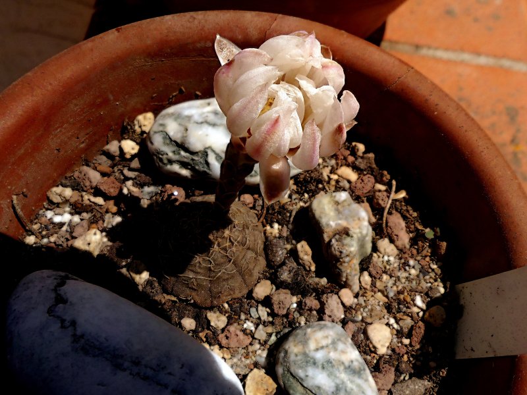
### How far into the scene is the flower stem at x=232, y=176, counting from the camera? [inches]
9 inches

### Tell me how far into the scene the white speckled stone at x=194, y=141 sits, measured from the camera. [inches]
11 inches

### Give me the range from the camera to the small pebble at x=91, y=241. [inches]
11 inches

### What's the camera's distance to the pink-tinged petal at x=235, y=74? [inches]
8 inches

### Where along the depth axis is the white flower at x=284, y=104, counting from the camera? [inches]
7 inches

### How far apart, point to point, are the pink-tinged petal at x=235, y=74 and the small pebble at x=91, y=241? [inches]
5 inches

